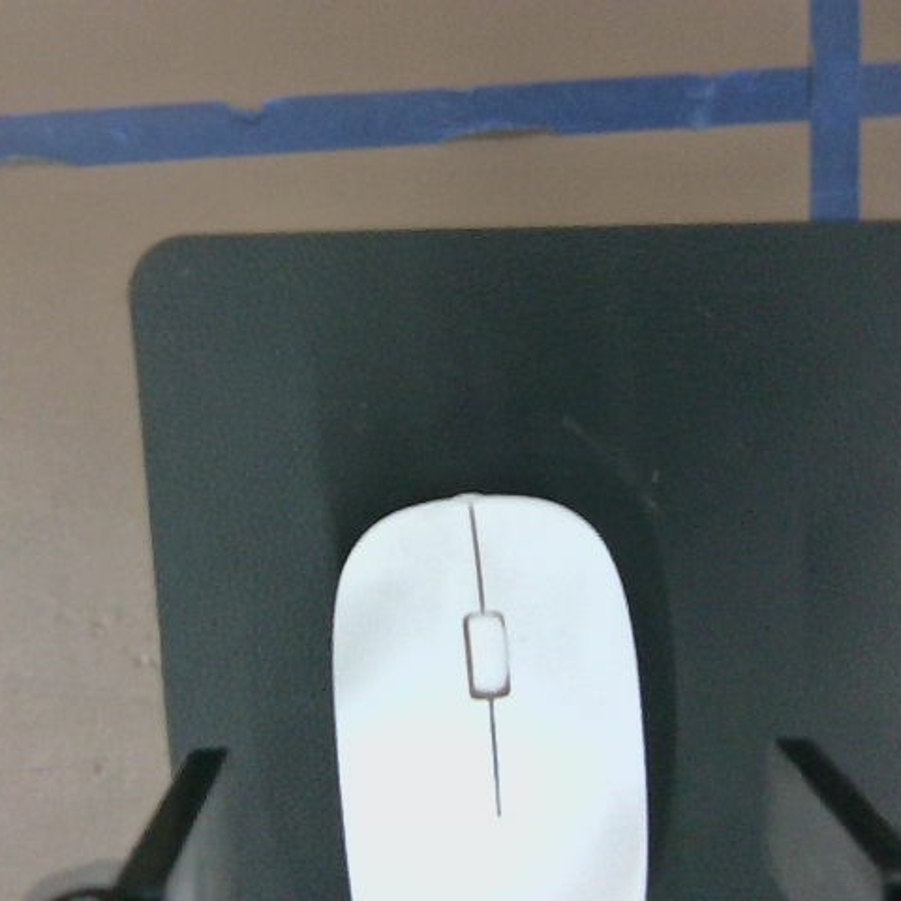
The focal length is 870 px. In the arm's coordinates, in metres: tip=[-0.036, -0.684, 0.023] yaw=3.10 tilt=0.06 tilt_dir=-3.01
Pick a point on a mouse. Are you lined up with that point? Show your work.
Mouse: at (490, 708)
Spot straight below the gripper: (492, 758)
Error right in the picture: about 0.000 m
Error up in the picture: about 0.010 m
Picture right, in the arm's axes = (cos(yaw), sin(yaw)) = (cos(3.10), sin(3.10)) = (-0.999, 0.042)
Picture up, in the arm's axes = (-sin(yaw), cos(yaw)) = (-0.042, -0.999)
Move = error right * picture right + error up * picture up = 0.000 * (-0.999, 0.042) + 0.010 * (-0.042, -0.999) = (0.000, -0.010) m
New position = tip + move = (-0.036, -0.684) + (0.000, -0.010) = (-0.036, -0.694) m
Distance to move = sqrt(0.000^2 + (-0.010)^2) = 0.010 m
Lined up (within 0.02 m)? 0.010 < 0.02, so yes
